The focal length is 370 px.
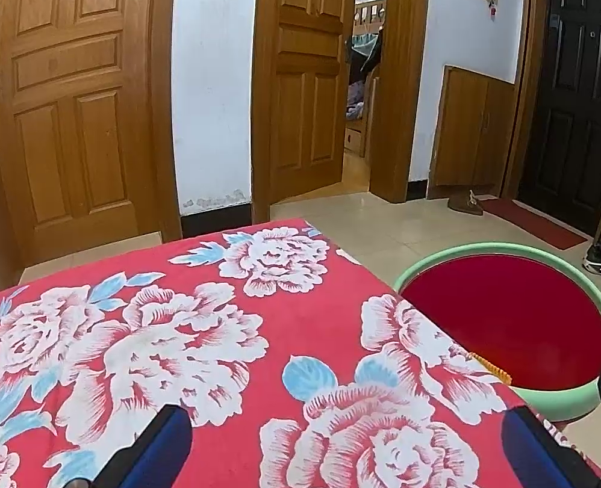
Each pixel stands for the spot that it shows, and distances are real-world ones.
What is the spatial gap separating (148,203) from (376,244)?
43.70 inches

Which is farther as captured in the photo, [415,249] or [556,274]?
[415,249]

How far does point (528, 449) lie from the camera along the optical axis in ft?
0.233

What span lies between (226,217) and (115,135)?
0.680 m

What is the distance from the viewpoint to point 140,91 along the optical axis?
148.6cm

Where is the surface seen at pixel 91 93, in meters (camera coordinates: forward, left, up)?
(1.394, 0.958, 0.713)

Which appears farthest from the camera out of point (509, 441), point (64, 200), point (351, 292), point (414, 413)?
point (64, 200)

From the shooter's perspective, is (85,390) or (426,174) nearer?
(85,390)

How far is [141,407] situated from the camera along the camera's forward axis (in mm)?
186

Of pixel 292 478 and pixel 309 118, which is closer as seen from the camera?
pixel 292 478

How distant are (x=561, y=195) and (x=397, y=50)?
1.487 m

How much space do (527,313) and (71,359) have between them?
0.479 metres

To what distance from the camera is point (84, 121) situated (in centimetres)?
142.9

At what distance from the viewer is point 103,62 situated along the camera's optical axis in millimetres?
1358

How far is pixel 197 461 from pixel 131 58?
5.696ft

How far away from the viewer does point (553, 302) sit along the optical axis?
0.356 meters

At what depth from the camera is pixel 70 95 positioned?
4.425ft

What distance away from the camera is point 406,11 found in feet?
5.640

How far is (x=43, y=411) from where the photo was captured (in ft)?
0.575

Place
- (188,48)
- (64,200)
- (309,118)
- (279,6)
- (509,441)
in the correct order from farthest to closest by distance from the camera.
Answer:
(309,118), (279,6), (64,200), (188,48), (509,441)

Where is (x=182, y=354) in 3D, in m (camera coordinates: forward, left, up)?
(0.230, 0.080, -0.070)

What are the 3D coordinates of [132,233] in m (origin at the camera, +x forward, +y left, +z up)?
(1.721, 0.843, 0.079)

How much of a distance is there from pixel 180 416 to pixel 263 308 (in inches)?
7.15
